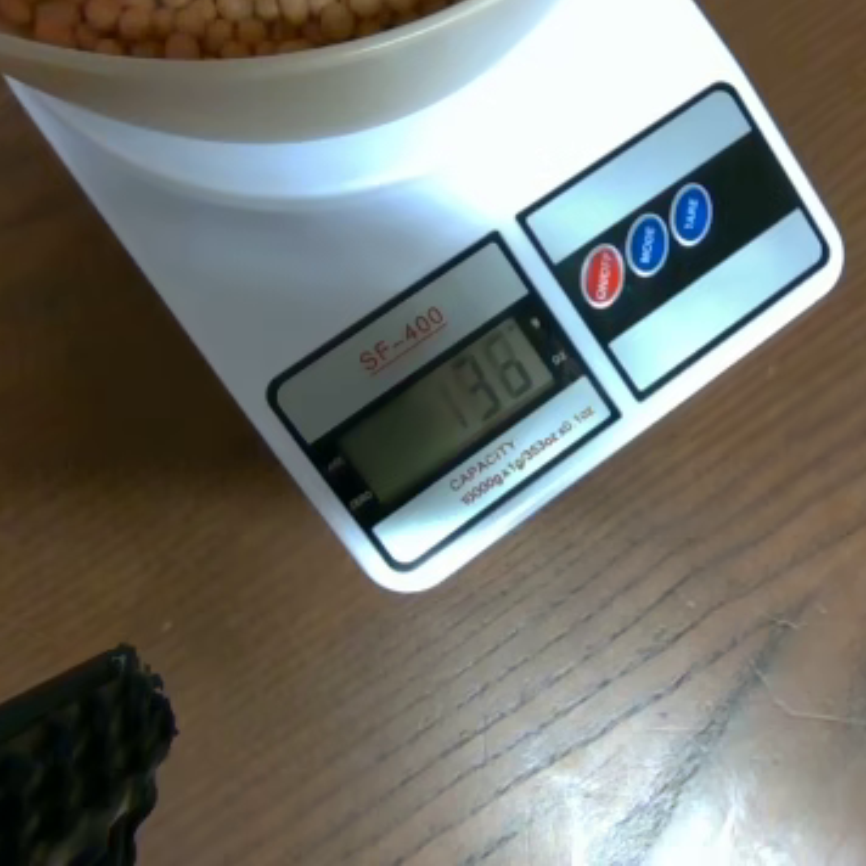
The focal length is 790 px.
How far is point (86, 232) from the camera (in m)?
0.20
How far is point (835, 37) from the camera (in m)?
0.23
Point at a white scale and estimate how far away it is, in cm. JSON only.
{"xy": [463, 283], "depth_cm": 19.2}
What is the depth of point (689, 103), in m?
0.20
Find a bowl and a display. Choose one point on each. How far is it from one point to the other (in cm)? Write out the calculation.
Bowl: pixel (327, 91), depth ≈ 11.1 cm
Display: pixel (463, 402), depth ≈ 19.3 cm
Difference across the image ≈ 4.3 cm
Depth difference = 19.3 - 11.1 = 8.2 cm
Total distance = √(difference across the image² + depth difference²) = √(4.3² + 8.2²) = 9.3 cm
